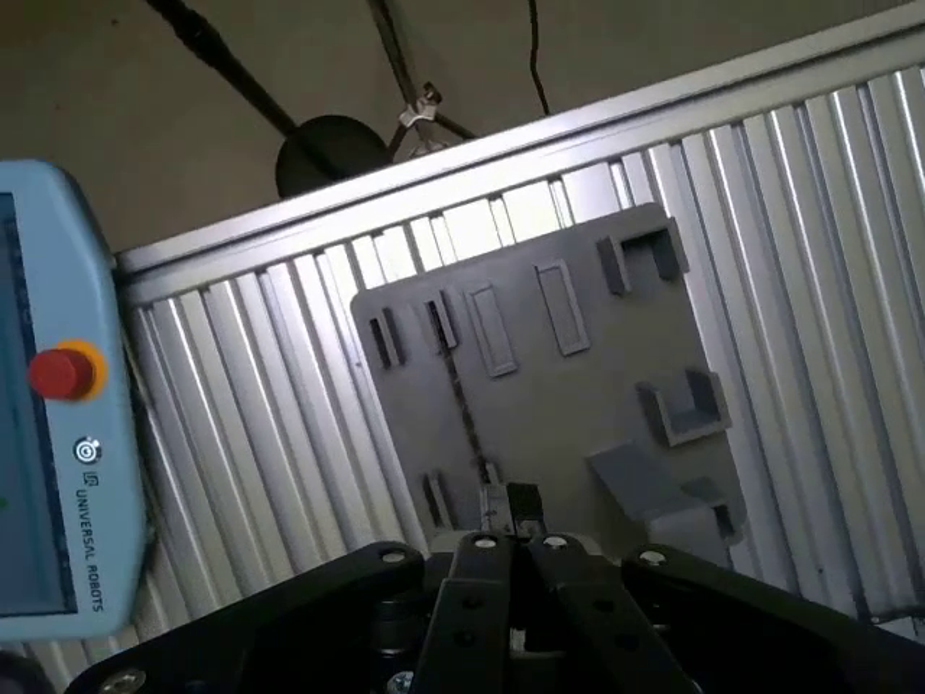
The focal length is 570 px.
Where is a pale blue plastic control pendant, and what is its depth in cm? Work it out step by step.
Pixel: (58, 259)
Edge pixels: (75, 184), (75, 638)
Apparent size = 638 − 184 = 454 px
Physical size ≈ 28.1 cm
Distance = focal length × physical size / apparent size = 570 × 28.1 / 454 = 35.3 cm
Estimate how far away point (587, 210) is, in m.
0.362
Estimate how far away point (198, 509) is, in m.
0.382
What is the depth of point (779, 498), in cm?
37.4
